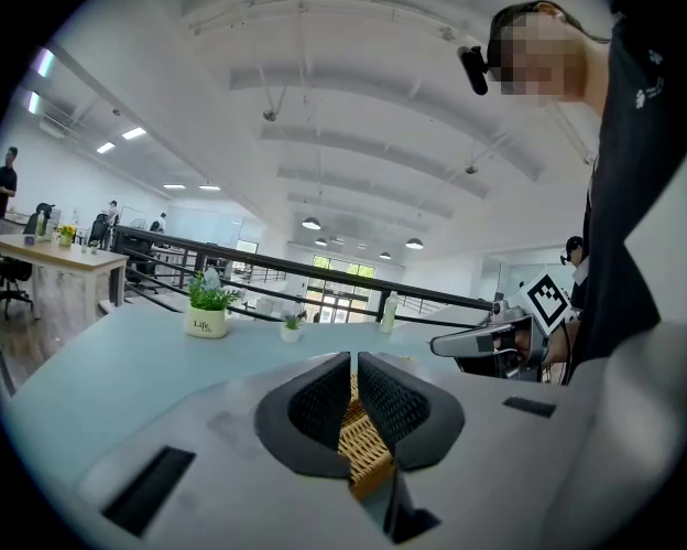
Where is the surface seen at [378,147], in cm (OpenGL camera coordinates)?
(70.3, 266.9, -291.4)

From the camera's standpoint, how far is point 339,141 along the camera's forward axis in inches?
114.67

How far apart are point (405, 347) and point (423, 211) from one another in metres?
5.011

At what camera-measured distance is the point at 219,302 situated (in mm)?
404

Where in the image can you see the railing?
(324, 271)

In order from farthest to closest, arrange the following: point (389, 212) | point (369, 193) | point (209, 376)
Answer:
point (389, 212) → point (369, 193) → point (209, 376)

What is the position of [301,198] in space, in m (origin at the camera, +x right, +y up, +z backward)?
(-1.437, 2.549, -5.227)

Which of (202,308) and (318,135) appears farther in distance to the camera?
(318,135)

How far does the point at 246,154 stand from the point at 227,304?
3905 millimetres

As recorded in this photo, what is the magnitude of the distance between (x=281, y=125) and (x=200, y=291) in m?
3.889

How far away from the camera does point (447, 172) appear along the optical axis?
117.61 inches

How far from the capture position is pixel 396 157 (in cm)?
298.7

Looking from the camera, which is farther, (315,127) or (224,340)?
(315,127)

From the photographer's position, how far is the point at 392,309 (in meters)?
0.814

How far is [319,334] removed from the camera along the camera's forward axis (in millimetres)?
628

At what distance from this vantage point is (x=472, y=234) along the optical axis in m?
3.906

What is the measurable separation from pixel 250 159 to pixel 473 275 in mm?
6255

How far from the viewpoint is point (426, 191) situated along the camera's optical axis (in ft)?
12.584
